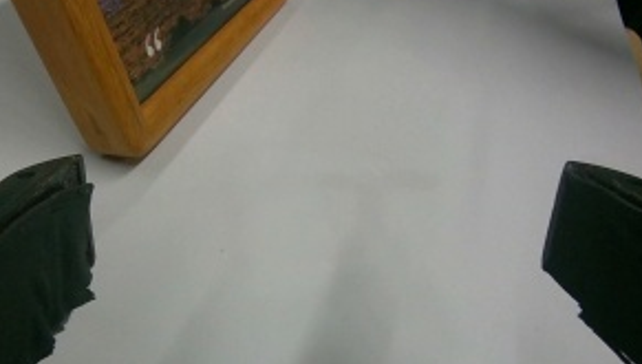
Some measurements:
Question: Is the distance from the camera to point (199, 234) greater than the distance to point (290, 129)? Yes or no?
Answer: no

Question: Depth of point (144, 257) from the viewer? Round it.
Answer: approximately 14 centimeters

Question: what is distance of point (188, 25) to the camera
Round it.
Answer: approximately 18 centimeters

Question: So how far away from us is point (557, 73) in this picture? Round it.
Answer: approximately 30 centimeters

